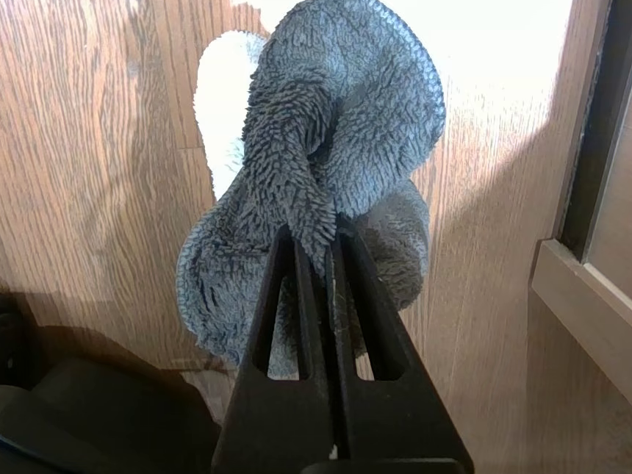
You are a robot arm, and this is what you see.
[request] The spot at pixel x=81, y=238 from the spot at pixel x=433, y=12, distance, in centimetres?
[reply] roughly 39.5 cm
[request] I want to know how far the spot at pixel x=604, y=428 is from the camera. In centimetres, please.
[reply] roughly 66.5 cm
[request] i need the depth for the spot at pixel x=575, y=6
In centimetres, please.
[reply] roughly 41.9 cm
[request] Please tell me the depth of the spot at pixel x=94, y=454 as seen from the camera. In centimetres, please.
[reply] roughly 34.2 cm
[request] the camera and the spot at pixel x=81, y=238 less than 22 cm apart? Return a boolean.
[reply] false
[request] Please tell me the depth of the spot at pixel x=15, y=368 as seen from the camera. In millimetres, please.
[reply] roughly 456 mm
